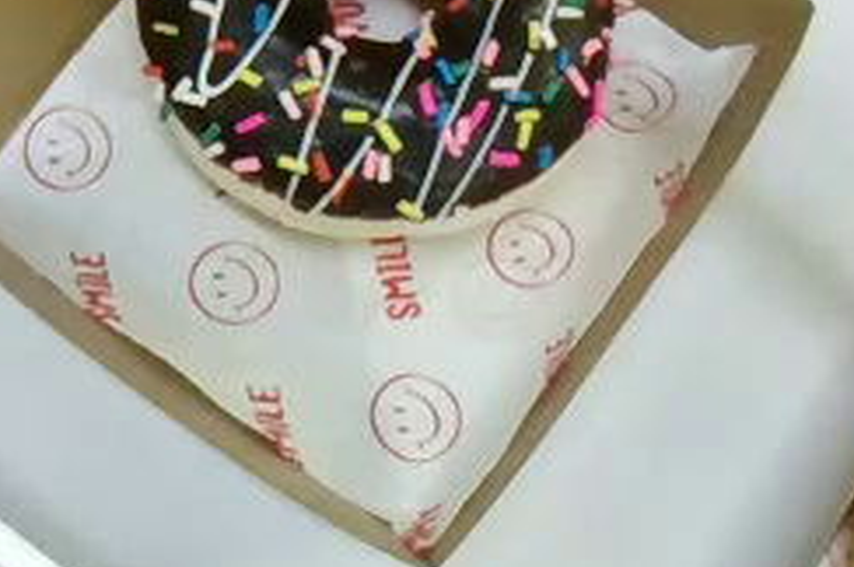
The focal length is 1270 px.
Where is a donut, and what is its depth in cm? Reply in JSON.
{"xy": [355, 134], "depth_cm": 21.8}
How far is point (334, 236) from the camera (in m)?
0.239
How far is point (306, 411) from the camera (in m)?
0.246
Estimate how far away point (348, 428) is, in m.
0.246
